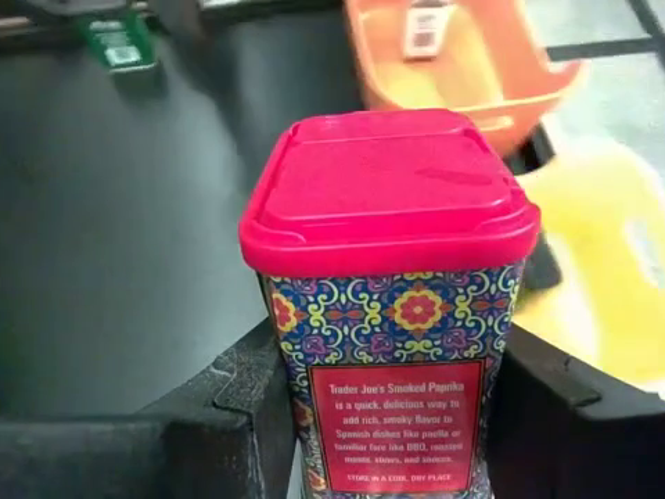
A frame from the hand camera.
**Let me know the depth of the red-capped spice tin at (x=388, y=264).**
6.4 centimeters

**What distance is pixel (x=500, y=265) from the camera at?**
6.4 centimeters

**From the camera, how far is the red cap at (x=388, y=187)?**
7.0 centimeters

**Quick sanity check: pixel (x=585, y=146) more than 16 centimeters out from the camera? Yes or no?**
Yes

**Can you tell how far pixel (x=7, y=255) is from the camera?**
44.7 centimeters

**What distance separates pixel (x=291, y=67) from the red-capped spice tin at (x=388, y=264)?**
51.9 centimeters

